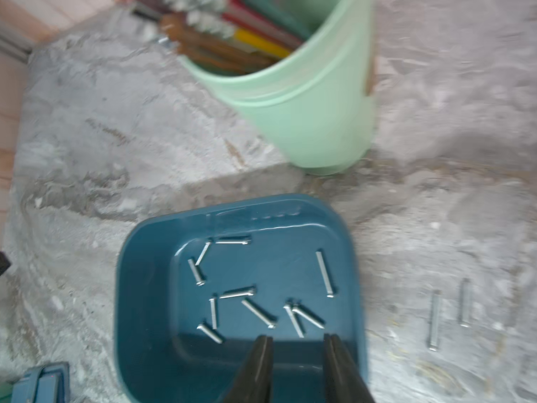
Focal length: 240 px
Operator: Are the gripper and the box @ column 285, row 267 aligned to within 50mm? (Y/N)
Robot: N
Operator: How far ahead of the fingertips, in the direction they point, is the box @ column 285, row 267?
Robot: Roughly 141mm ahead of the tips.
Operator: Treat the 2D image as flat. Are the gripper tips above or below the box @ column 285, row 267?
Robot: In the 2D image, the gripper tips are below the box @ column 285, row 267.
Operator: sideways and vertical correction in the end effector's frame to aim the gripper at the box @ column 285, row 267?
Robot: Shift 18mm left and 77mm down.
